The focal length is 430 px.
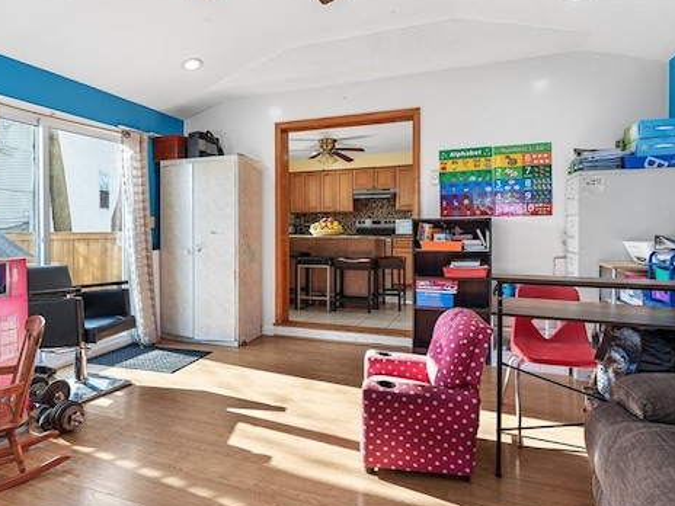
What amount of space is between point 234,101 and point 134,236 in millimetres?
1823

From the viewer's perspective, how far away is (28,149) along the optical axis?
3248 millimetres

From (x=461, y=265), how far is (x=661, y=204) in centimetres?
141

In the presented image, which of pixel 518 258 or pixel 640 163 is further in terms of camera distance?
pixel 518 258

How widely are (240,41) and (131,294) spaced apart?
258 cm

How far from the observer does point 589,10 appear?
113 inches

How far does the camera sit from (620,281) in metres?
1.96

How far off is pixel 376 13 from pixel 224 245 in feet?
8.06

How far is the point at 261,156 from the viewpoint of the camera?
4.58 meters

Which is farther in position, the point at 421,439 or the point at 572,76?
the point at 572,76

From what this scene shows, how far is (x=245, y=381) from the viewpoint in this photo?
3277mm

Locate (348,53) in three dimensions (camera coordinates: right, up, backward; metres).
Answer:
(0.09, 1.83, -3.83)

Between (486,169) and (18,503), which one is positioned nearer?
(18,503)

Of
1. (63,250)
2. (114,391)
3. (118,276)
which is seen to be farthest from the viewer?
(118,276)

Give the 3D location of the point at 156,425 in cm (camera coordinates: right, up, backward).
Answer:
(-108, -102, -253)

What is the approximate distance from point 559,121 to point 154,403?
381cm

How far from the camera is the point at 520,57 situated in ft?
12.1

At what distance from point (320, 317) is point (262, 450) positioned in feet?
9.80

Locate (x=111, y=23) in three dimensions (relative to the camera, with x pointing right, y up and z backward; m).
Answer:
(-1.62, 1.63, -2.87)

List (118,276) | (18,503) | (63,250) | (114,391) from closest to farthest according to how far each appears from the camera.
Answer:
(18,503), (114,391), (63,250), (118,276)

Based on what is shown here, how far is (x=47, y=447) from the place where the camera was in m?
2.25

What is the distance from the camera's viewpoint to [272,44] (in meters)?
3.70

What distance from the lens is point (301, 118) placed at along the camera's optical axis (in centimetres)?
441
